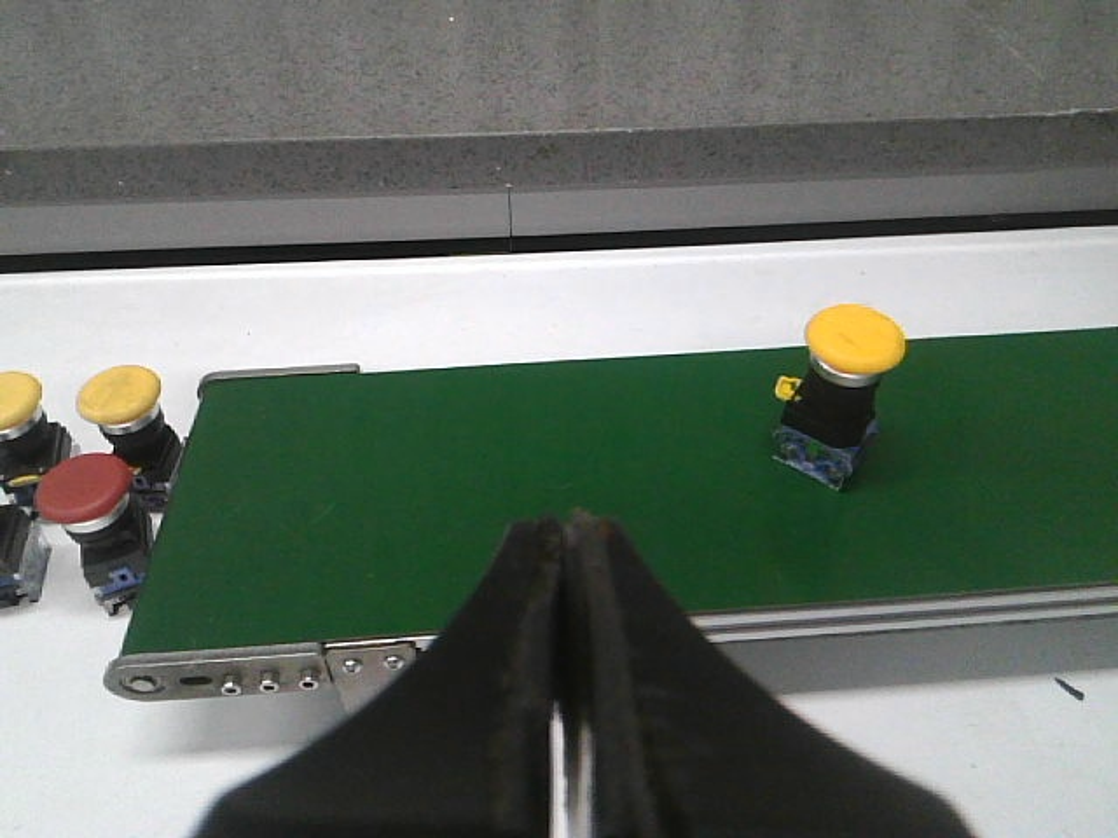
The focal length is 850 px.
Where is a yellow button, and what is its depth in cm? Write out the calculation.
Location: (851, 339)
Edge pixels: (807, 339), (904, 339)
Size in pixels = 904 − 807 = 97 px
True size ≈ 3.7 cm
Distance = focal length × true size ÷ size in pixels = 850 × 3.7 ÷ 97 = 32.4 cm
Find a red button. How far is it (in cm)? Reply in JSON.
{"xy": [82, 487], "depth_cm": 36.9}
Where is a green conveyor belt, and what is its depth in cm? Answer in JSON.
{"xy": [343, 505], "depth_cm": 36.9}
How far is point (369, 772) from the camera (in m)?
0.062
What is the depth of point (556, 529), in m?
0.112
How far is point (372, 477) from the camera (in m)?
0.381
